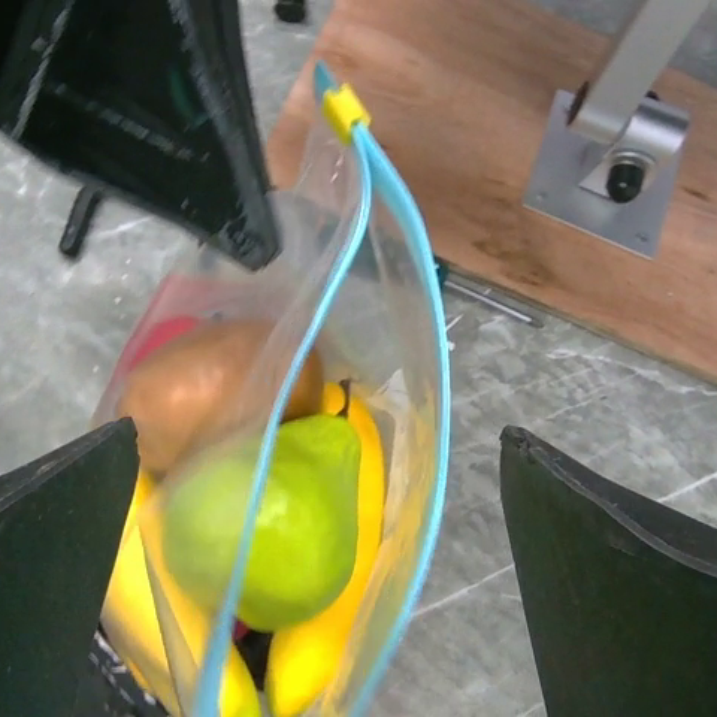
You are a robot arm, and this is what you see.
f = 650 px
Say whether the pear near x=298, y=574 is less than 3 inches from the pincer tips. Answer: no
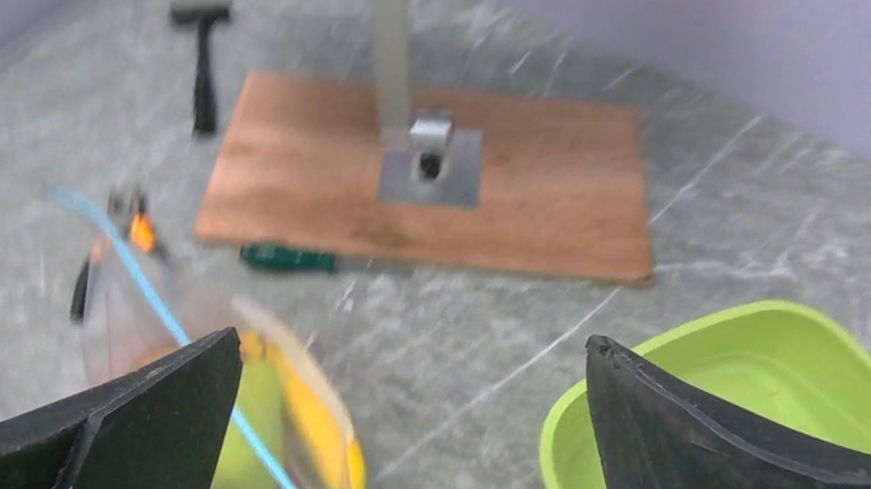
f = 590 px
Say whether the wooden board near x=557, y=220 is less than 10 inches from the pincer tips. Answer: no
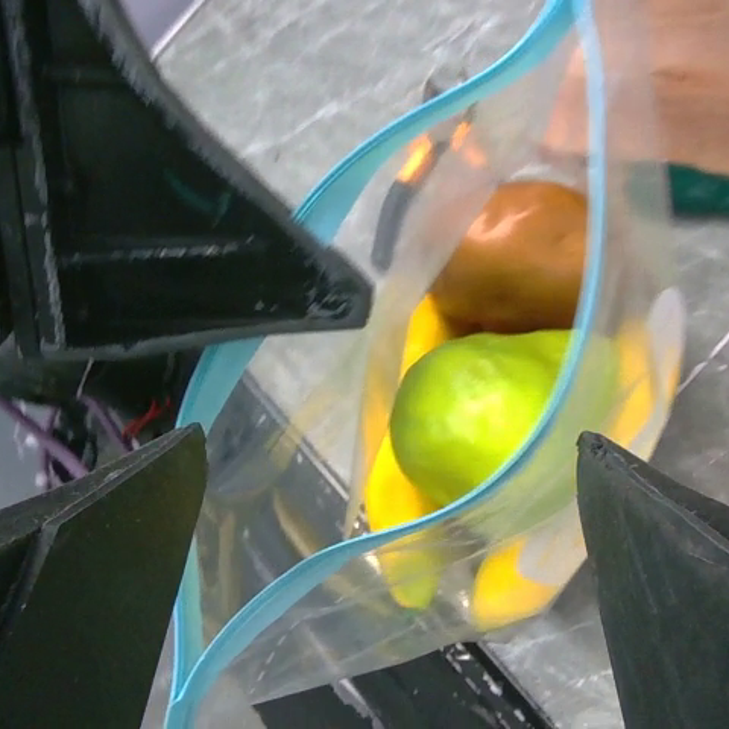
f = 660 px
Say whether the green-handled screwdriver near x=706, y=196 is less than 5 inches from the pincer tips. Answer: no
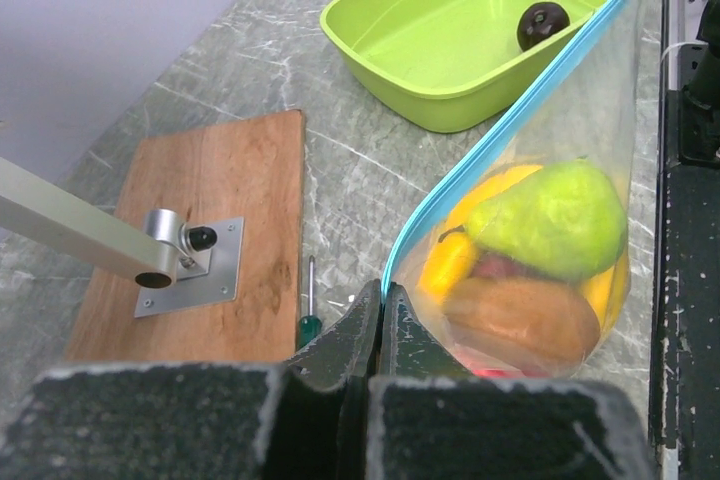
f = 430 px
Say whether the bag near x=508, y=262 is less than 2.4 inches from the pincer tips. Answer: no
